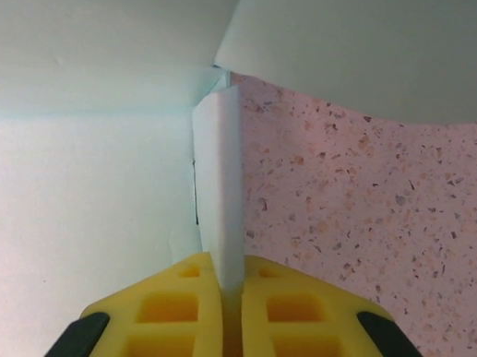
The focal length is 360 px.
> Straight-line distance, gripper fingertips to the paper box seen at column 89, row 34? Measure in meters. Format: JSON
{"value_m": 0.078}
